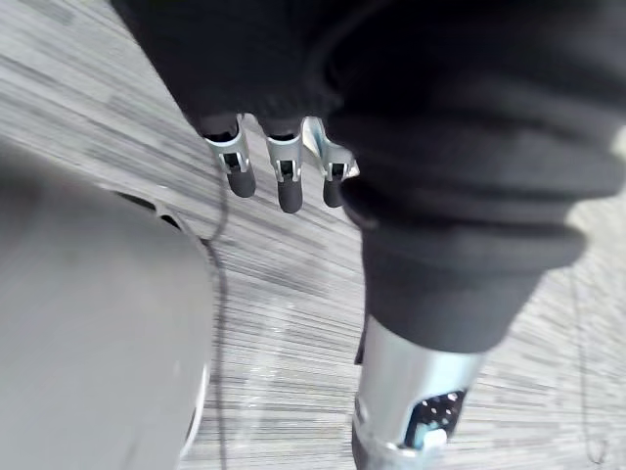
<question>Distance of the spot at [393, 392] from the lens? Roughly is fine.</question>
<answer>3 inches</answer>
<question>How much farther from the viewer is the spot at [308, 360] than the spot at [40, 64]? Roughly is fine.</question>
<answer>9 inches</answer>
<question>How far away from the viewer does the spot at [337, 227] sit? Roughly is fine.</question>
<answer>30 inches</answer>
<question>Distance of the spot at [101, 127] from the lens? Roughly is fine.</question>
<answer>20 inches</answer>
<question>I need the actual distance from the spot at [40, 64] to the spot at [557, 54], not the on-screen one. Roughly is fine.</question>
<answer>27 inches</answer>
